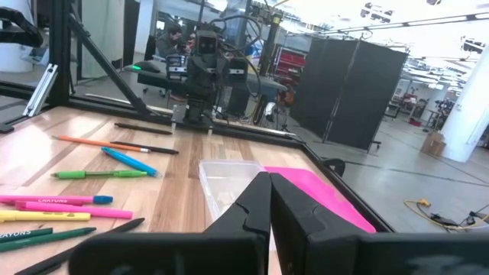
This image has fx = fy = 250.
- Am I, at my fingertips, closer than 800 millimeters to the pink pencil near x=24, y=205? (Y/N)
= Y
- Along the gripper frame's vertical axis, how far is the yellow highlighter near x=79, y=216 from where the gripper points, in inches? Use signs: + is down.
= 5.8
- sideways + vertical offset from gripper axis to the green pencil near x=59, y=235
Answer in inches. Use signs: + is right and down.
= -8.8, 5.8
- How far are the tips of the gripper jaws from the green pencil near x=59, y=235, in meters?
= 0.296
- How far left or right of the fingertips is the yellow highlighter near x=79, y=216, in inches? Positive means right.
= -8.8
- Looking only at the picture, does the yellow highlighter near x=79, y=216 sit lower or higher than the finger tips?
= lower
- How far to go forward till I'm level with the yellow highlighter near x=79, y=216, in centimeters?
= 16.2
